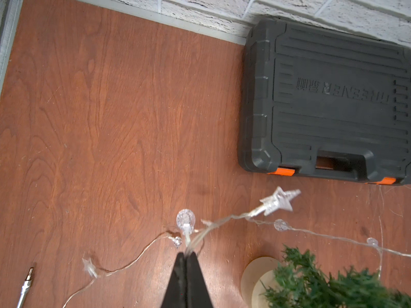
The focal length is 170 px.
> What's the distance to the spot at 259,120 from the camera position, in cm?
32.3 cm.
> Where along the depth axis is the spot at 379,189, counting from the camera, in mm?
462 mm.
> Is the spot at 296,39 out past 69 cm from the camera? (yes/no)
No.
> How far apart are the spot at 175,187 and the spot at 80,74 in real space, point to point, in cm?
28.8 cm.
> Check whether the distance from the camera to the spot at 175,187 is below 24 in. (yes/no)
Yes.
